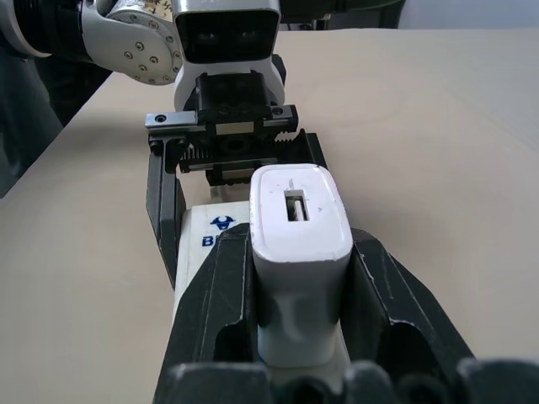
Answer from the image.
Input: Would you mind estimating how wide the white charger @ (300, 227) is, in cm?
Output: About 2.0 cm.
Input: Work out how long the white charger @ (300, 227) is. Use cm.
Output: About 5.7 cm.
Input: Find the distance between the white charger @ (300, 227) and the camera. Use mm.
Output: About 78 mm.
